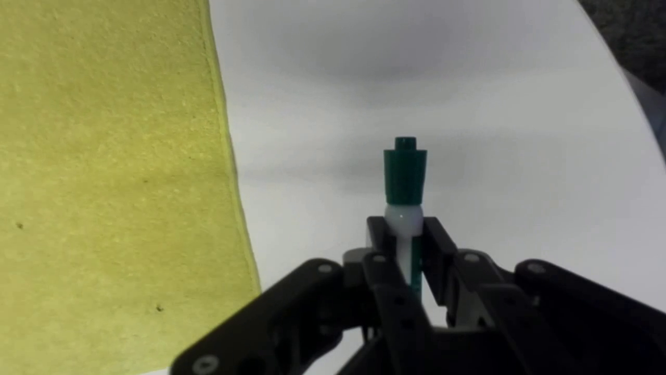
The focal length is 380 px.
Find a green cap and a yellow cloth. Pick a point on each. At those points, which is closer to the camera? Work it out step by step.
Green cap: at (406, 158), depth ≈ 16.0 cm
Yellow cloth: at (128, 271), depth ≈ 28.4 cm
Comparison: 16.0 < 28.4
Closer: green cap
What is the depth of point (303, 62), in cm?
25.5
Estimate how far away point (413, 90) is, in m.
0.266
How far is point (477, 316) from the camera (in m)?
0.104
